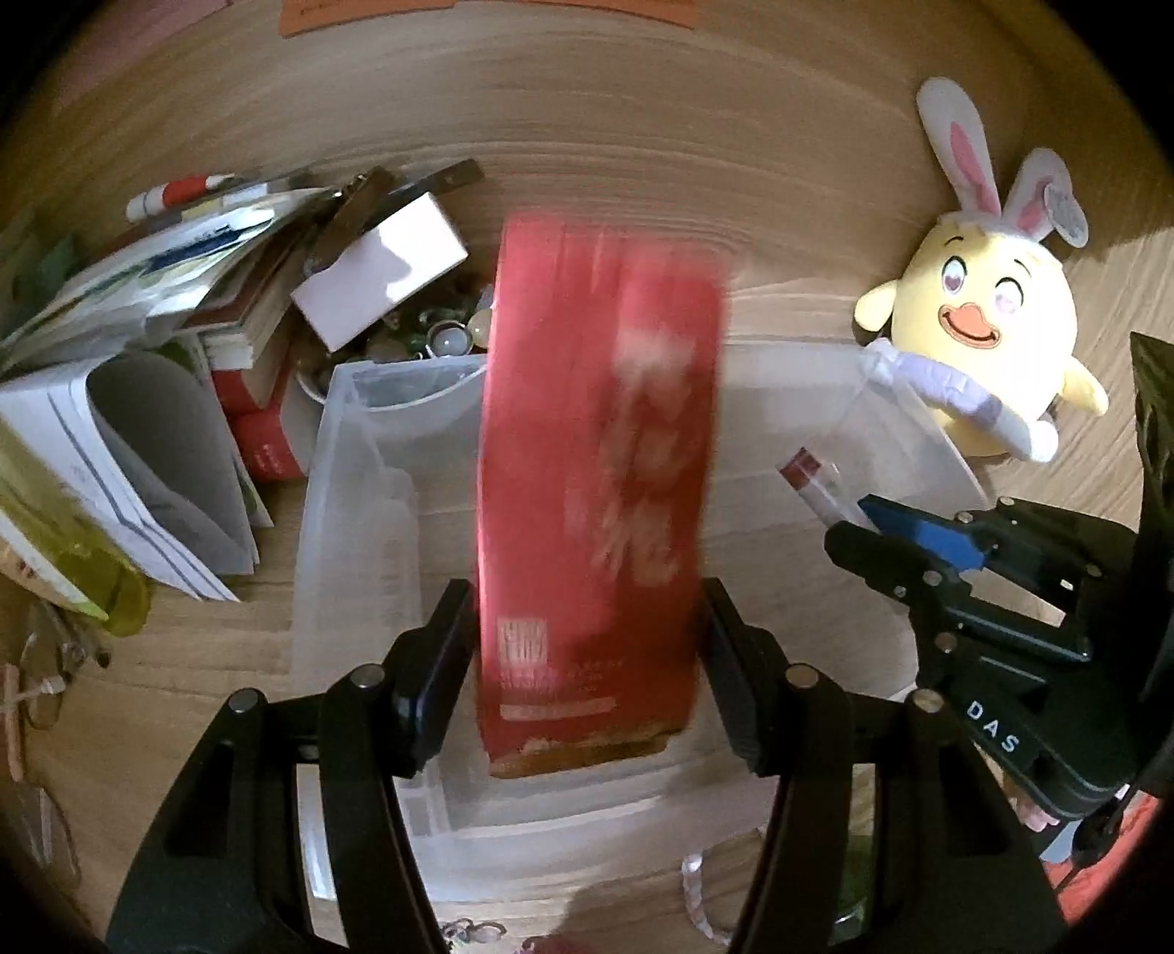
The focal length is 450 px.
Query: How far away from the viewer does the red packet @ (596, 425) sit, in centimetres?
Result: 8.7 cm
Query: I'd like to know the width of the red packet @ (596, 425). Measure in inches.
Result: 1.9 in
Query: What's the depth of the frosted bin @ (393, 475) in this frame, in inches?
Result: 7.1 in
